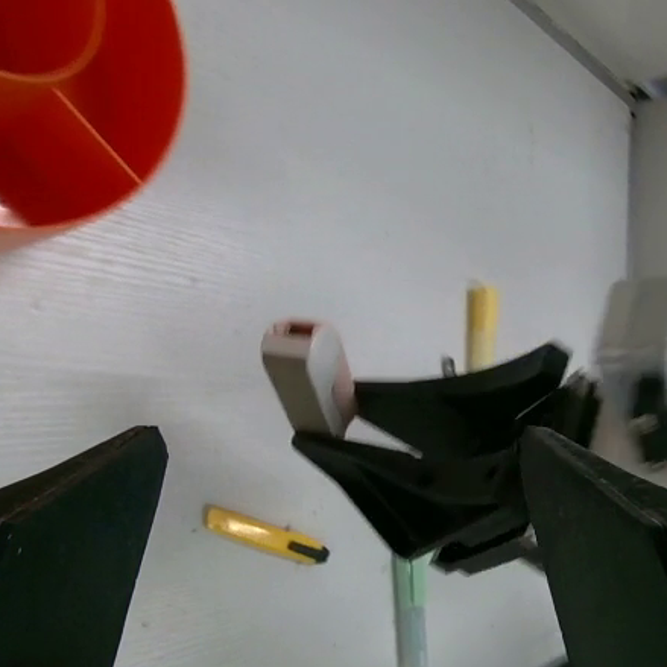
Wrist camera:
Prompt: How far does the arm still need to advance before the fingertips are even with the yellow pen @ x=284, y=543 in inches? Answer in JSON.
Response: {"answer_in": 3.1}

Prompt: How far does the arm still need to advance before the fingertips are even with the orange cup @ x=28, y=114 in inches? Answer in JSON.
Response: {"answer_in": 5.0}

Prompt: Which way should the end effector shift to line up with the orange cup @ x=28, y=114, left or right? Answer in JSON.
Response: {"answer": "left"}

